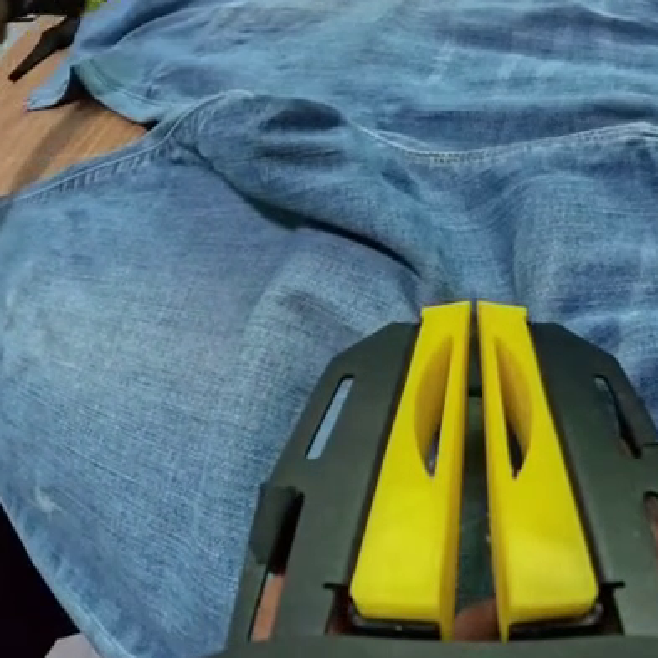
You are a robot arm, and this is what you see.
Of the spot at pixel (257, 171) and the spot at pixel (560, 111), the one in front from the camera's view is the spot at pixel (560, 111).
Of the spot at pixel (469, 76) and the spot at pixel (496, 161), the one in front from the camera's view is the spot at pixel (496, 161).
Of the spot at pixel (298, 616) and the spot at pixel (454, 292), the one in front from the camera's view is the spot at pixel (298, 616).
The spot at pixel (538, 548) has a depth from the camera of 60 mm.
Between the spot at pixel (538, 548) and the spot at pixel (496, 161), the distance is 163 mm.
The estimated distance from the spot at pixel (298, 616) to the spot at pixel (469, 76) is 240 mm.
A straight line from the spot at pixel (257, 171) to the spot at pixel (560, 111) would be 143 mm long.
